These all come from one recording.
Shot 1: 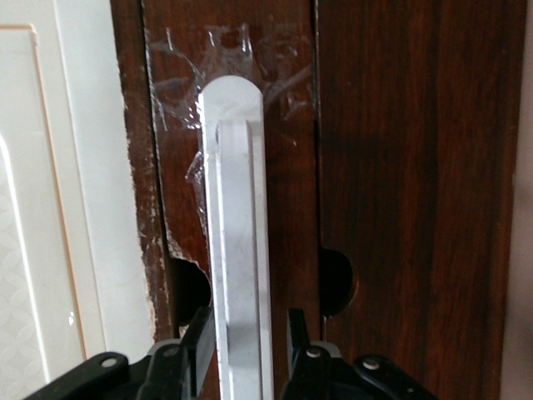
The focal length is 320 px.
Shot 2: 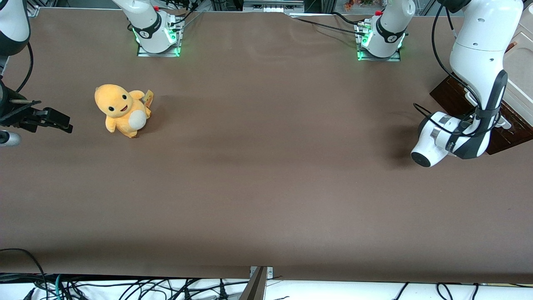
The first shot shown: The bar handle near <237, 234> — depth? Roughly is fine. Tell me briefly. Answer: It's 143 mm away.
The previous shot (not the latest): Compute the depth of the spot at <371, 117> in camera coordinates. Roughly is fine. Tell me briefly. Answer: About 167 mm.
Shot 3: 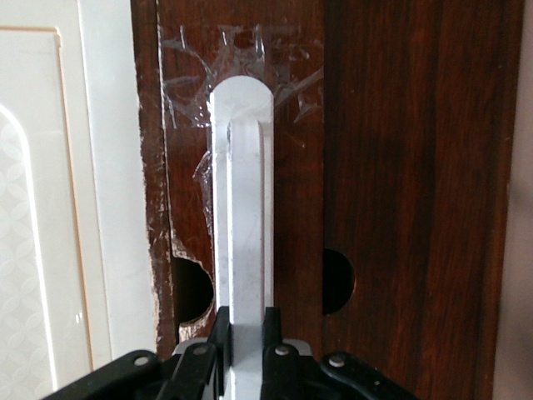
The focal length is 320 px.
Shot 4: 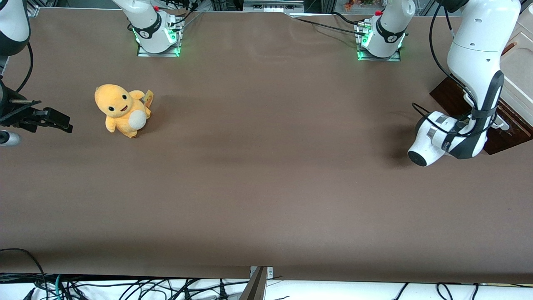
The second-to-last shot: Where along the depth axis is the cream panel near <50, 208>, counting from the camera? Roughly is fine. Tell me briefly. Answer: I'd estimate 177 mm.
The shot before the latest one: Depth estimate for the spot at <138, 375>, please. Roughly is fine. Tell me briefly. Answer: The camera is 99 mm from the spot at <138, 375>.
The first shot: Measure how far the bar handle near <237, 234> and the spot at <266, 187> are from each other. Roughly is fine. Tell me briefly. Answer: roughly 34 mm
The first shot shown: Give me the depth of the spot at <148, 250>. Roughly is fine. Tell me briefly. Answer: Maybe 166 mm.
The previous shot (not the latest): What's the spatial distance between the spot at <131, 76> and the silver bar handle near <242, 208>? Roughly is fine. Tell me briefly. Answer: Looks like 96 mm.
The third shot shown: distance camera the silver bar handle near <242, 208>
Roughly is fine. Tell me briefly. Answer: It's roughly 140 mm from the lens.
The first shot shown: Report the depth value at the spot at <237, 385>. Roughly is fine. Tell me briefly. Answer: Somewhere near 154 mm.
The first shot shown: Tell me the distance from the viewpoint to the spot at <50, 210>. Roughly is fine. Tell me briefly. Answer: Its depth is about 169 mm.
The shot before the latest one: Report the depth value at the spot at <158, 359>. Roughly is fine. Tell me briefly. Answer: Maybe 109 mm.
